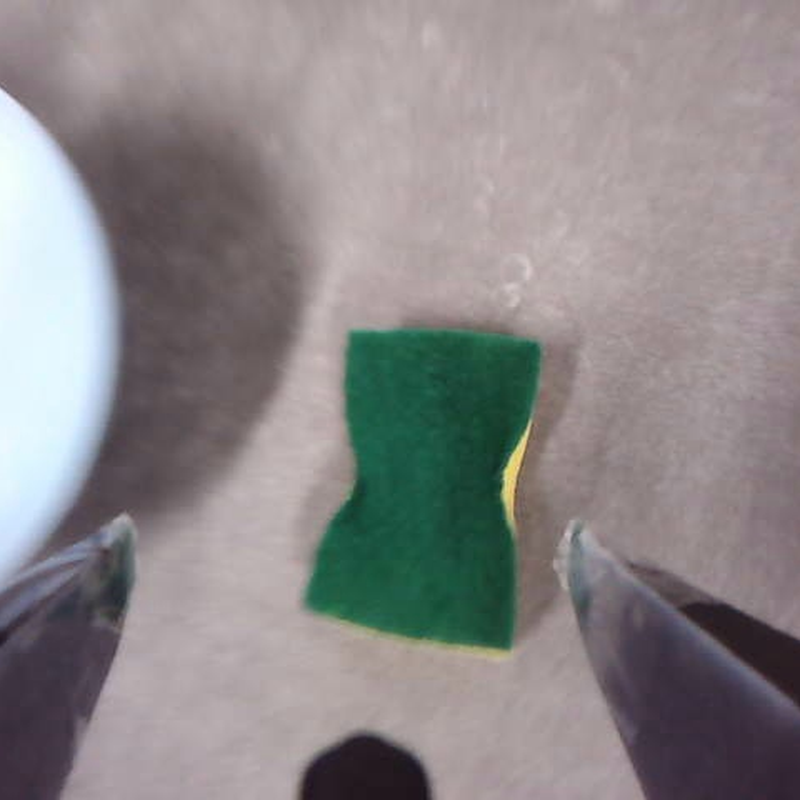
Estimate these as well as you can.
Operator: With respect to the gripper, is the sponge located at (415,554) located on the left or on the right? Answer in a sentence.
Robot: To reach the sponge, the hand has to go right.
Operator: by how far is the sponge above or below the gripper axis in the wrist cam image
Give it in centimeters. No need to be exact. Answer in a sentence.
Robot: In the gripper's own frame, the sponge's up/down displacement from the approach line is 6 cm down.
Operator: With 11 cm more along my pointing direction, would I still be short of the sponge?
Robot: Nope
